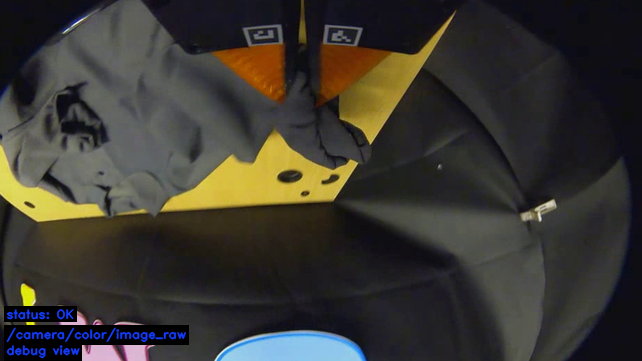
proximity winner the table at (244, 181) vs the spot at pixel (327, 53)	spot at pixel (327, 53)
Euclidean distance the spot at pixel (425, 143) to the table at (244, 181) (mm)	479
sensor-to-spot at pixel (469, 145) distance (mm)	485
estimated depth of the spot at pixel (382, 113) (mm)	345
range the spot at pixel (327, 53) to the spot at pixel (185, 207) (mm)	550
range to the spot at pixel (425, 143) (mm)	559
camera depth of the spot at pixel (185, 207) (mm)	485
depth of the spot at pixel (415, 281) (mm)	404
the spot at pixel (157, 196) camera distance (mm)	396
